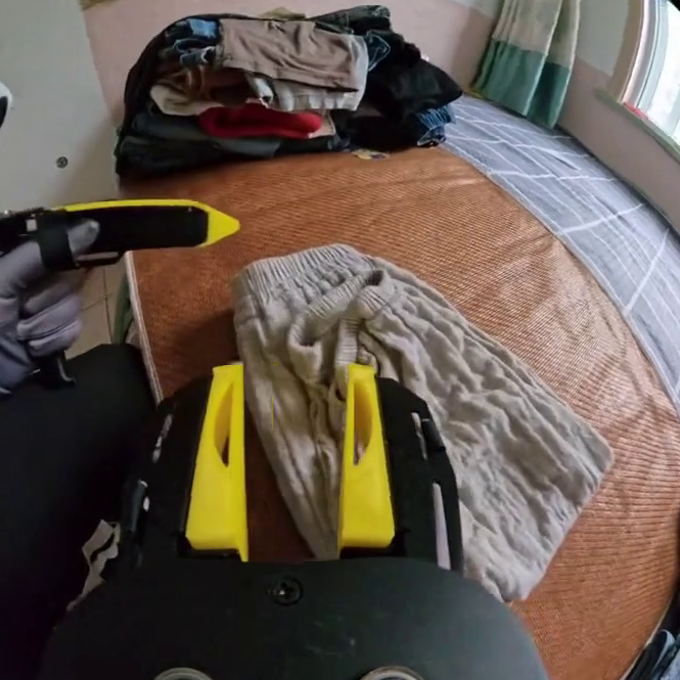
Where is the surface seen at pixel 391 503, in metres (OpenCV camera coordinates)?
(0.014, 0.041, 0.065)

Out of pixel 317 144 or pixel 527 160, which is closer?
pixel 317 144

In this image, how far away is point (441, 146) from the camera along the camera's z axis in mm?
559

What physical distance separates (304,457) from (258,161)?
18.61 inches

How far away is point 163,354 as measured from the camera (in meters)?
0.245

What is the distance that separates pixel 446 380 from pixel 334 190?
322 mm

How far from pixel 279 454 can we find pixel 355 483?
12.8 cm

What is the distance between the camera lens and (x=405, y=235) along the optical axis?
36.5 cm

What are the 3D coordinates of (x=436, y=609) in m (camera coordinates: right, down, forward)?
(0.020, 0.049, 0.037)

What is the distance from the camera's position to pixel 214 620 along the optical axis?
3.2cm

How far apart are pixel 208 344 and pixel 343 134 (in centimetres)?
47.3

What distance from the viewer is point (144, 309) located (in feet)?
0.876

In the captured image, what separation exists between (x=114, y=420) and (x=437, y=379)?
0.871ft

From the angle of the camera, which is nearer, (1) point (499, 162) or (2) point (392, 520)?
(2) point (392, 520)

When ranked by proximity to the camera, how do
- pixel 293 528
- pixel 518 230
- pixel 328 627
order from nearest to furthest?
pixel 328 627 < pixel 293 528 < pixel 518 230

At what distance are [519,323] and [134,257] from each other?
486 millimetres

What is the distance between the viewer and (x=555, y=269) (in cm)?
38.7

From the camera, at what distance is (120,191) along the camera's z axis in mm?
377

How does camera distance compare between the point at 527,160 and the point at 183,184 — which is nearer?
the point at 183,184

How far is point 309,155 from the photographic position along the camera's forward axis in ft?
1.494

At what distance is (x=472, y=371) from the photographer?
232 millimetres

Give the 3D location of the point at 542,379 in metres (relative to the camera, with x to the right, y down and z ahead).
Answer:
(0.230, 0.038, 0.280)

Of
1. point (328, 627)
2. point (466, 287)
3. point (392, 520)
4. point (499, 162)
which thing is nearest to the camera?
point (328, 627)
